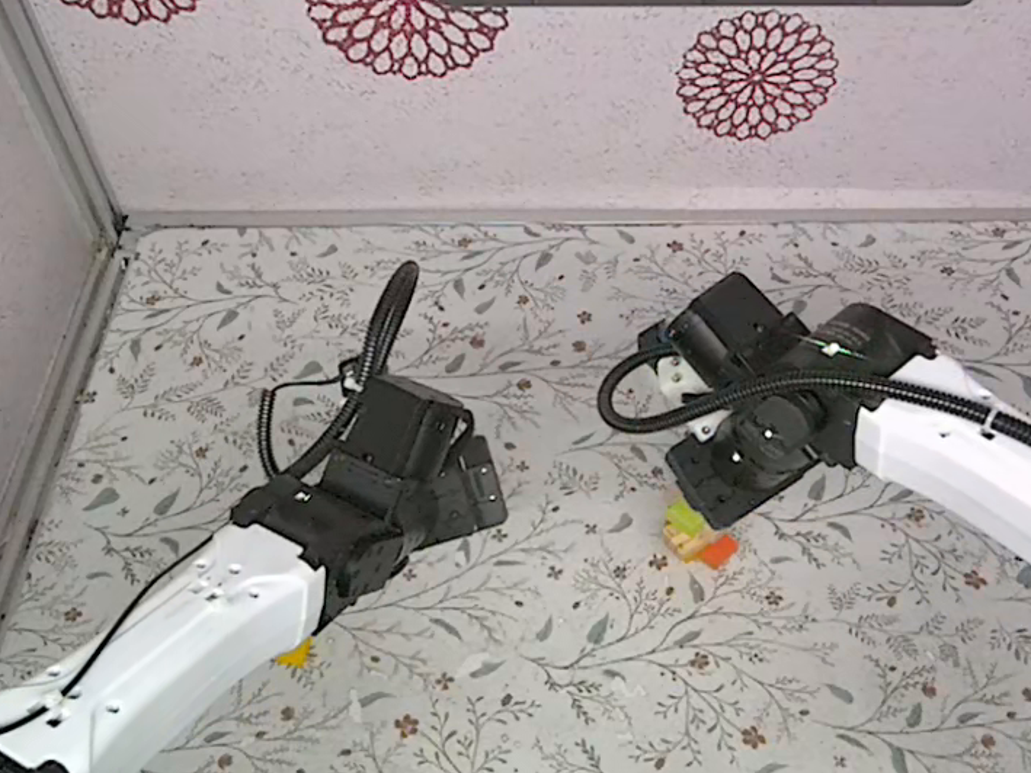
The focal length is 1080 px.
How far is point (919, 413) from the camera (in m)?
0.551
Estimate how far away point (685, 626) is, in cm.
93.2
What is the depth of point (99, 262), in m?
1.272
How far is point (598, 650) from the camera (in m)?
0.919
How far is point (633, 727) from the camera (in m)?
0.876
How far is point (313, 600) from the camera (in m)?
0.580
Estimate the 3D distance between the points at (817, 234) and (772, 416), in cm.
66.8
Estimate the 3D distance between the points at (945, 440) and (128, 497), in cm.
77.5
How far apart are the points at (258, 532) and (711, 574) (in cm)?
48.0
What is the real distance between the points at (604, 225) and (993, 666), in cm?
60.6
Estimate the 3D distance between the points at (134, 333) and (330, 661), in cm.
44.2
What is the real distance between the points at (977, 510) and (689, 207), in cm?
77.2
